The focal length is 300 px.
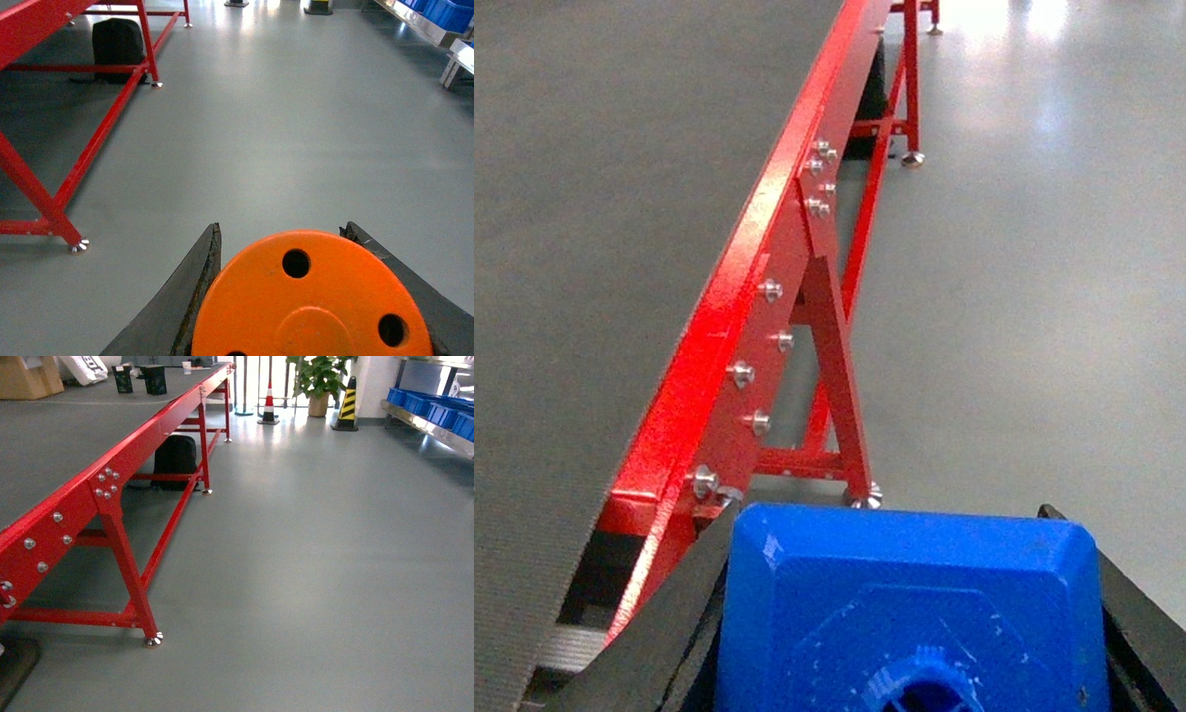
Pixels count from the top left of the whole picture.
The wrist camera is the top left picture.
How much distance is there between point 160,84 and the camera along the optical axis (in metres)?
2.159

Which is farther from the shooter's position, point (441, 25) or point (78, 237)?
point (441, 25)

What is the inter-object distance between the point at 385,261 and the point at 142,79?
2.419 meters

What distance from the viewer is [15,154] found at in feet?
2.749

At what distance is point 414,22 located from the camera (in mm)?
2301

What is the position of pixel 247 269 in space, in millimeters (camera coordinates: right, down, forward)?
(1, 18, 64)

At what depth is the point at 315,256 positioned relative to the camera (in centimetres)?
6.4

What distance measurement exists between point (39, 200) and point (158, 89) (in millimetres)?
1393

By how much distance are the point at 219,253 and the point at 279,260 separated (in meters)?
0.035

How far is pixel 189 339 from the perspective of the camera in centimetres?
6.2

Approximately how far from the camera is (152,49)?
198.9 centimetres

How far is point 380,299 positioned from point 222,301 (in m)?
0.032

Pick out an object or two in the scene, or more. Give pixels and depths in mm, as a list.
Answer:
- orange cap (311, 303): 61 mm

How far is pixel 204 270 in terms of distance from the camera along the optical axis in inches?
3.05

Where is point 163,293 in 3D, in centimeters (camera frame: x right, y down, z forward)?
(-1.9, 2.6, 7.1)

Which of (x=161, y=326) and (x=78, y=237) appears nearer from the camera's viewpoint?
(x=161, y=326)

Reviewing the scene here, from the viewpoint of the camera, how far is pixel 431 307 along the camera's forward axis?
66 mm

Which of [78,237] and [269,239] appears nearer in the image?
[269,239]
